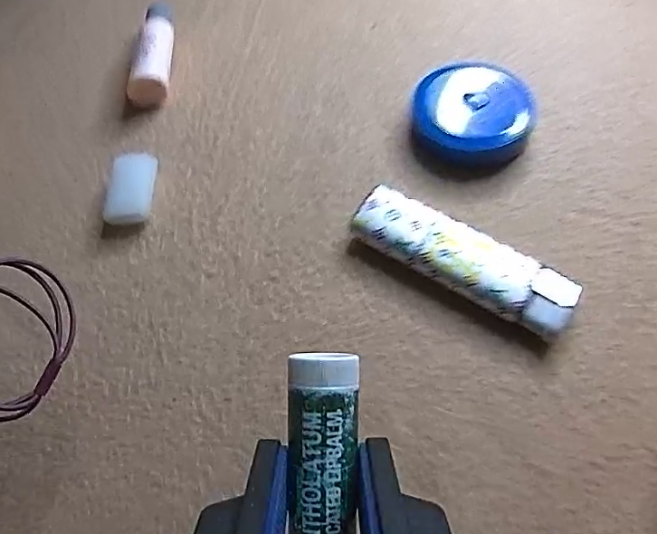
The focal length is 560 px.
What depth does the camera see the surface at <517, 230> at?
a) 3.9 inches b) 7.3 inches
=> b
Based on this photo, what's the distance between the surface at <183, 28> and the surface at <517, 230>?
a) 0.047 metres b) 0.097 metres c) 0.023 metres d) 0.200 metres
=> d
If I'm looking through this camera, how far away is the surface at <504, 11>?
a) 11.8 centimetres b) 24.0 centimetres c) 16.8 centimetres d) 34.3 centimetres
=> b
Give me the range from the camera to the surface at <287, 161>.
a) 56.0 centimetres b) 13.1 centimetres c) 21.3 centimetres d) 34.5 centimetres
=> c
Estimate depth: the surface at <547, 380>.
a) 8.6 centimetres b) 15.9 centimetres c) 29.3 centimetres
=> b
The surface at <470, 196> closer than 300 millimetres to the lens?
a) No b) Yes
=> b
